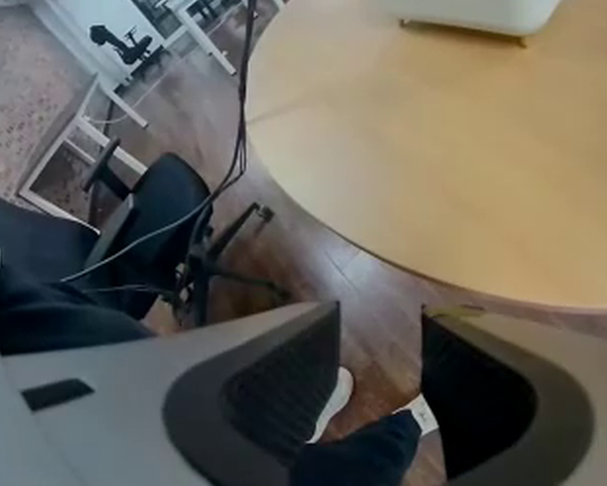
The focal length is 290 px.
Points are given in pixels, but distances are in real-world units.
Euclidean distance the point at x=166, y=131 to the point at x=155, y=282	199 cm
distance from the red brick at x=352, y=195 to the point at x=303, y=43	Not in view
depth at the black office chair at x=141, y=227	93 cm
